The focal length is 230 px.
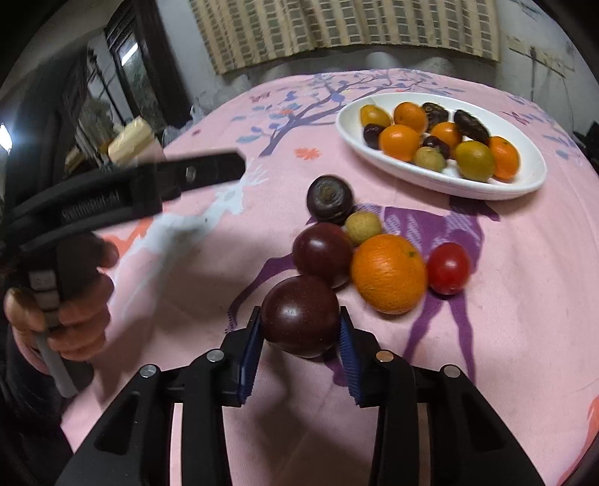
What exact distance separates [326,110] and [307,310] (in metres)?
0.362

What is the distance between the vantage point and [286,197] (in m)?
0.209

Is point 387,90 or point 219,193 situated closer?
point 219,193

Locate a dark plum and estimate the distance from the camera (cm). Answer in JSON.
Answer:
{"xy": [300, 316], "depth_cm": 10.1}

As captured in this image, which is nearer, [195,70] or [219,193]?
[219,193]

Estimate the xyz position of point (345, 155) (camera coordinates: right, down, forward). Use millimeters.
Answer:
(49, -108, 232)

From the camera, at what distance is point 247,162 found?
27.5 centimetres

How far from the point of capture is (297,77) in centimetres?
55.4

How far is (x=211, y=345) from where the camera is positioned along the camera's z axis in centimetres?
13.6

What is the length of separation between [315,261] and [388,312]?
0.163 ft

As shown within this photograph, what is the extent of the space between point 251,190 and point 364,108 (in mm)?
161

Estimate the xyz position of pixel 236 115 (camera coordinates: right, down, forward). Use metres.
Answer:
(-0.147, -0.315, 0.436)

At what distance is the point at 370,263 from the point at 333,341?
0.044 m

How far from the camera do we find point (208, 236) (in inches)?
8.12

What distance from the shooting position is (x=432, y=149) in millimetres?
159

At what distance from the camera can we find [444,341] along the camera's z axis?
0.344 feet

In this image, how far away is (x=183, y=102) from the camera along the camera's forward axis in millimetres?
1187

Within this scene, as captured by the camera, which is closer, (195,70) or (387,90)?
(387,90)
